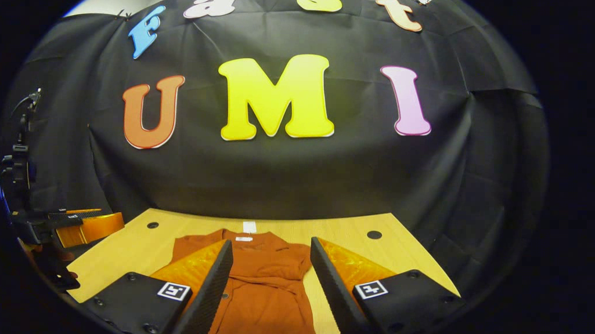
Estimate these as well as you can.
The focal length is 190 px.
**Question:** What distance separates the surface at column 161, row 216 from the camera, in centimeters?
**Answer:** 63.6 cm

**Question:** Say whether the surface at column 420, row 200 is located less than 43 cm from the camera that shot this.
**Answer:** No

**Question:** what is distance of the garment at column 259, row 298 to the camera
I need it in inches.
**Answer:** 12.3 in

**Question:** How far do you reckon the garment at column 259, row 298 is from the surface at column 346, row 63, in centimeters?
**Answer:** 81.6 cm

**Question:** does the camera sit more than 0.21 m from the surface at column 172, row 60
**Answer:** Yes

